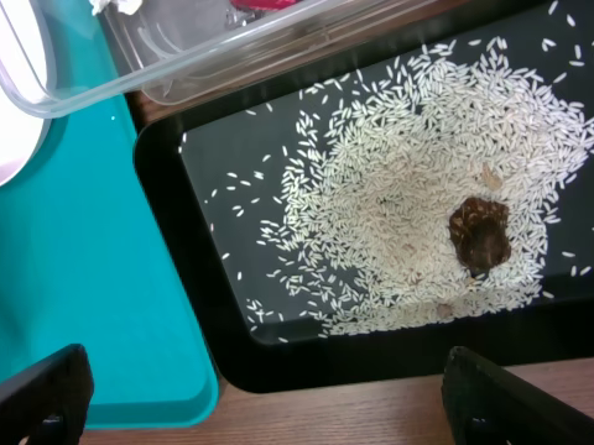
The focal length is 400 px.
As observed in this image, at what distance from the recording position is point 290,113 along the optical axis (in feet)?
0.791

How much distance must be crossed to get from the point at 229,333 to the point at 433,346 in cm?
13.9

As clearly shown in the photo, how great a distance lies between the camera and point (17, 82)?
0.158 metres

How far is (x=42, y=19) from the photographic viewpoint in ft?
0.607

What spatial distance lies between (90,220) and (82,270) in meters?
0.045

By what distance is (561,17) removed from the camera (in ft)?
0.675

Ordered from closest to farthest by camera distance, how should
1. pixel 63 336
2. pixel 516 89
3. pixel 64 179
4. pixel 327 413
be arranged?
pixel 516 89
pixel 64 179
pixel 327 413
pixel 63 336

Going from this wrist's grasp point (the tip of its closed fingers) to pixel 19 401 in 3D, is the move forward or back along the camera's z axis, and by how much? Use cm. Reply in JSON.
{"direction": "back", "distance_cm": 2.9}

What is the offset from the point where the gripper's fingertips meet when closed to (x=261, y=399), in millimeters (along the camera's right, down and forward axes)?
(-20, 106, 222)

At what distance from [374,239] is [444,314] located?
0.223 feet

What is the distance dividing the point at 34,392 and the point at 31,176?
27.6cm

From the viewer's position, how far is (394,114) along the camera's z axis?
232mm

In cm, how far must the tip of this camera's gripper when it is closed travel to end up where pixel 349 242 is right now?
17.3

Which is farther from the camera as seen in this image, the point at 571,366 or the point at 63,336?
the point at 63,336

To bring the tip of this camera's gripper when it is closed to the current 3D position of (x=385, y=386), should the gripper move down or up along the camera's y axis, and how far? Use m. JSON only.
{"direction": "down", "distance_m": 0.083}

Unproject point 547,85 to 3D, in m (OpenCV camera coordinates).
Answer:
(0.129, -0.071, 0.216)

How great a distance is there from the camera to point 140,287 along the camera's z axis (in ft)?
0.995

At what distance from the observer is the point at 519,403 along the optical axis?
7.1 centimetres

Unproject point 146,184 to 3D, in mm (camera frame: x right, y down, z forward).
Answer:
(-92, -23, 238)

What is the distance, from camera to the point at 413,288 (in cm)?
26.4

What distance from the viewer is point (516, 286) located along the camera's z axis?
0.252m

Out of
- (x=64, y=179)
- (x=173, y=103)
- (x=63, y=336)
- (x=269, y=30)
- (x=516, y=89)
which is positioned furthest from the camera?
(x=63, y=336)

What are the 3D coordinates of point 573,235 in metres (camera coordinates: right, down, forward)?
(0.156, 0.007, 0.238)

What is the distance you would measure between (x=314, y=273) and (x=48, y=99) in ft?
0.600

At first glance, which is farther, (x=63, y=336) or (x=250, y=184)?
(x=63, y=336)

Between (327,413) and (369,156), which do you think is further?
(327,413)

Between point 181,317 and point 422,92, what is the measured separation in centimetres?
22.9
